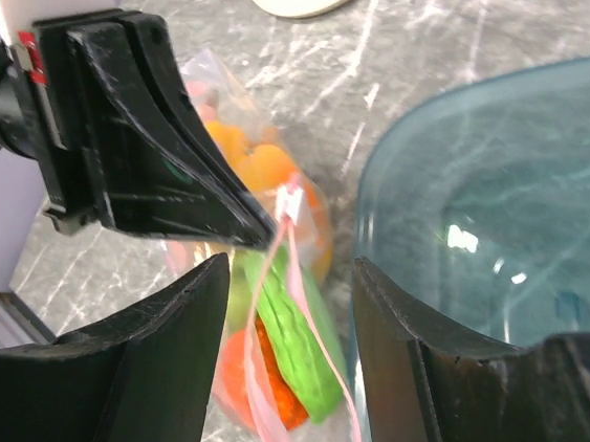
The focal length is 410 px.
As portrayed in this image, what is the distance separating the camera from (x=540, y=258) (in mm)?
292

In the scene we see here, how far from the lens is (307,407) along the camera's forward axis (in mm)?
267

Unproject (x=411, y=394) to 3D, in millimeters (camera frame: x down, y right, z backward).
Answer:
(28, 19, -66)

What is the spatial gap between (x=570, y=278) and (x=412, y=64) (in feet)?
0.728

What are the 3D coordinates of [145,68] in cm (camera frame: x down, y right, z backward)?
(-7.0, -6.9, -18.7)

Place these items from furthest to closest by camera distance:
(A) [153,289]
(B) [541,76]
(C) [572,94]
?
(A) [153,289] > (C) [572,94] > (B) [541,76]

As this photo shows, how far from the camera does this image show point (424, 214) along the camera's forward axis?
34.2 centimetres

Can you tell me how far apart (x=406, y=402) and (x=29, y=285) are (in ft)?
2.373

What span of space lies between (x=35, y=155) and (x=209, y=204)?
9.4 cm

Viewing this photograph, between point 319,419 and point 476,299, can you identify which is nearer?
point 319,419

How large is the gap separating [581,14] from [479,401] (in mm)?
372

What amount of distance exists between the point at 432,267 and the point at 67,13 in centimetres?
29.0

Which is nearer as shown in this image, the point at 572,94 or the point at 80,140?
the point at 80,140

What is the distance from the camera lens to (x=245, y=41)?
19.41 inches

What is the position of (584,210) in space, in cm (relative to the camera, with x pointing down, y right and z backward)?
(-0.8, 20.4, -28.3)

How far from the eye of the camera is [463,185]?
0.329 metres

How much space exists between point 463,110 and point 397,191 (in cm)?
10.6

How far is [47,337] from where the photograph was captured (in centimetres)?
59.2

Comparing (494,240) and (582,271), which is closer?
(582,271)

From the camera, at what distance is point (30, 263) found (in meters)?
0.655

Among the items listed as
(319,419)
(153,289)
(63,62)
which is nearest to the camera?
(63,62)

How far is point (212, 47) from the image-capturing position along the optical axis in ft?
1.716

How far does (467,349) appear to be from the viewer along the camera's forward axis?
0.068 metres
